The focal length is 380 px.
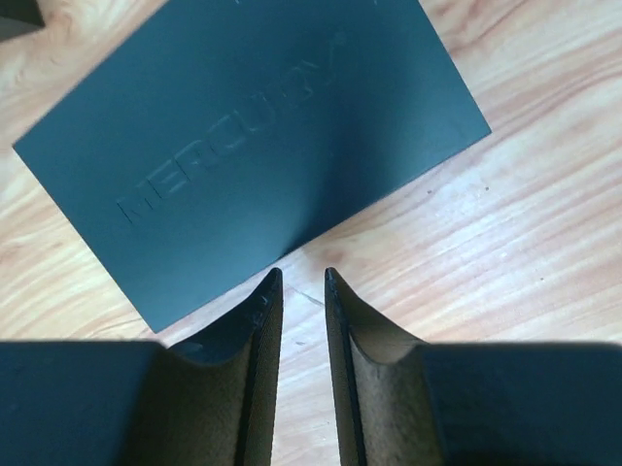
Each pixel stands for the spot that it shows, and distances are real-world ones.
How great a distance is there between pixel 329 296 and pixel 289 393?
0.095 meters

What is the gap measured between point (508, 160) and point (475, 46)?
4.6cm

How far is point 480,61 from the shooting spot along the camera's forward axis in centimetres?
14.2

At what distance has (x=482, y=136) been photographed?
0.125 metres

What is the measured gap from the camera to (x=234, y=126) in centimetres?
13.6

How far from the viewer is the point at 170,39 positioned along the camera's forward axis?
0.131 meters

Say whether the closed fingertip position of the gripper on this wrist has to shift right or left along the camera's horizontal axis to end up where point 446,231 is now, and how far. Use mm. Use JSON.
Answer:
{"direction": "right", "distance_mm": 61}

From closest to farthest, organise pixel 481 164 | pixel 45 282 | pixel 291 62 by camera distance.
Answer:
1. pixel 291 62
2. pixel 481 164
3. pixel 45 282

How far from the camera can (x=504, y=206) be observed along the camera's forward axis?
15.4cm

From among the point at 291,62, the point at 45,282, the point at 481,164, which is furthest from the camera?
the point at 45,282

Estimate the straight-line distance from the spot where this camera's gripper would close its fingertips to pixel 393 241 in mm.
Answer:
45

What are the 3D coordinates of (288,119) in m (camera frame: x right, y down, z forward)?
(-0.007, -0.039, 0.132)

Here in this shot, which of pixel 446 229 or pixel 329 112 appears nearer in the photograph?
pixel 329 112

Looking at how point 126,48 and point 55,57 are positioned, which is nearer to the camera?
point 126,48

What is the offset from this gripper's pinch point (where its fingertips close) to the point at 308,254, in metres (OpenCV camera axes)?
(0.002, -0.010, 0.023)

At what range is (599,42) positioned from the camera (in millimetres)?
134

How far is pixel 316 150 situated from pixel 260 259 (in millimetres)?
47

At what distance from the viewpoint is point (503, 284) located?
16.2 cm

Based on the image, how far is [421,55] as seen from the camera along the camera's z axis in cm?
12.1

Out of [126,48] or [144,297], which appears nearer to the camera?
[126,48]

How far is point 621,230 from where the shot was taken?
5.88 inches

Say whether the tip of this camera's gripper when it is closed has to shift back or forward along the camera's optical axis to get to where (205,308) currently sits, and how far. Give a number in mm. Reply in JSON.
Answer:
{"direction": "forward", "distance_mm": 38}

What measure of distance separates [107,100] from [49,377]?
135 millimetres

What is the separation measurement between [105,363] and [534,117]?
0.534ft

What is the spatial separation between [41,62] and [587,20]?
0.223 m

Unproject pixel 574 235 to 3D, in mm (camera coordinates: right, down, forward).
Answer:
(110, 2, 152)

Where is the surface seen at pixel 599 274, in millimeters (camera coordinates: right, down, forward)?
(122, 18, 155)
